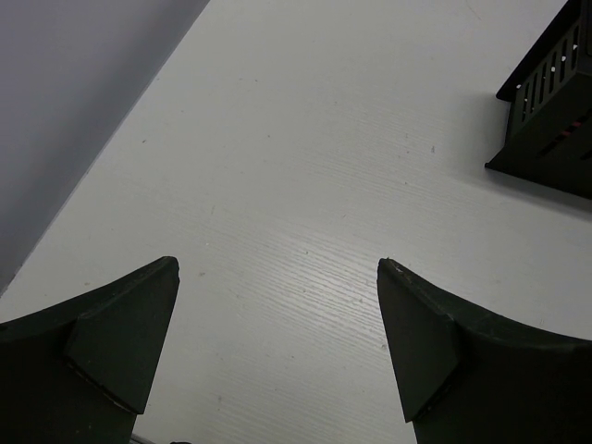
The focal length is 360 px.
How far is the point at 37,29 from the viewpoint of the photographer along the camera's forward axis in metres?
0.312

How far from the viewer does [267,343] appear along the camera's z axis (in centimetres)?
30.5

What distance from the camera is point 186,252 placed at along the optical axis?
335 millimetres

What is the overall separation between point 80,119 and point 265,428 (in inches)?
14.16

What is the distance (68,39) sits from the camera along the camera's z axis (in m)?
0.345

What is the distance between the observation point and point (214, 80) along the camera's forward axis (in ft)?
1.366

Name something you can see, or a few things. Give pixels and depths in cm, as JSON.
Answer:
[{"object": "black box", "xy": [549, 110], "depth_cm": 29.2}]

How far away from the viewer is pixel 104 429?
0.306ft

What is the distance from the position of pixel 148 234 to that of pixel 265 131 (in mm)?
160

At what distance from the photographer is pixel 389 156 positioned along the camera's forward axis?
1.242 feet

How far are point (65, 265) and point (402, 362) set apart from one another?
32.2 cm

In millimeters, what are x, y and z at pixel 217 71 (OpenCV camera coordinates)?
(-83, -180, 422)

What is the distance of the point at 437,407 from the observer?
89 mm

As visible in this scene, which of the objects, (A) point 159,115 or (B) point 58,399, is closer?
(B) point 58,399

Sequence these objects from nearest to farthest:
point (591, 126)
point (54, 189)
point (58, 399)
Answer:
point (58, 399)
point (591, 126)
point (54, 189)

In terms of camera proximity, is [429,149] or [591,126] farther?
[429,149]

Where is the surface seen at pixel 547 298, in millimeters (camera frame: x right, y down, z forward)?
(233, 66, 323)

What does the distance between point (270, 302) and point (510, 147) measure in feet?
0.875
